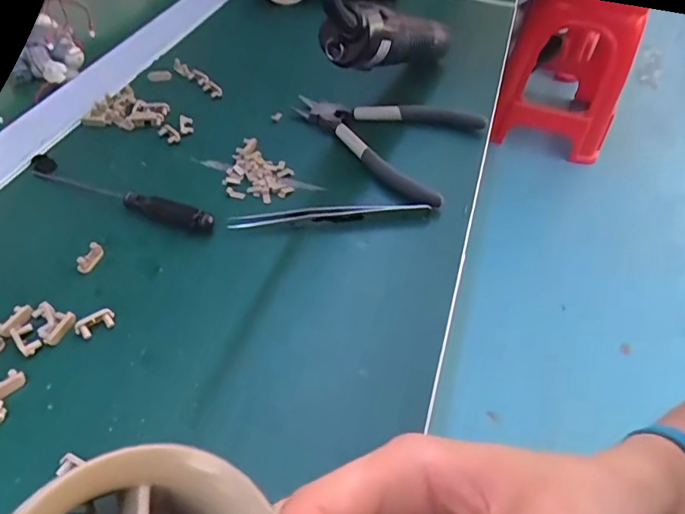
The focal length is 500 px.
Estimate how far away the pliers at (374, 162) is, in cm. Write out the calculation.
Opposite edges: (299, 96), (484, 127)
Physical span across the line of sight ≈ 14.4 cm
Span in the image = √((484 − 299)² + (127 − 96)²) = 188 px
Distance from the camera = focal length × physical span / span in the image = 500 × 14.4 / 188 = 38.3 cm
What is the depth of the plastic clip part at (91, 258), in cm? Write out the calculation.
Opposite edges: (101, 245), (78, 271)
Physical span across the line of sight ≈ 2.0 cm
Span in the image = √((101 − 78)² + (271 − 245)²) = 35 px
Distance from the camera = focal length × physical span / span in the image = 500 × 2.0 / 35 = 28.6 cm
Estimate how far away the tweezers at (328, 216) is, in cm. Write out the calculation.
Opposite edges: (227, 225), (427, 204)
Physical span across the line of sight ≈ 13.1 cm
Span in the image = √((427 − 227)² + (225 − 204)²) = 201 px
Distance from the camera = focal length × physical span / span in the image = 500 × 13.1 / 201 = 32.6 cm
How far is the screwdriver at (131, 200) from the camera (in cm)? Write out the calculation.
Opposite edges: (32, 174), (213, 225)
Physical span across the line of sight ≈ 12.1 cm
Span in the image = √((213 − 32)² + (225 − 174)²) = 188 px
Distance from the camera = focal length × physical span / span in the image = 500 × 12.1 / 188 = 32.2 cm
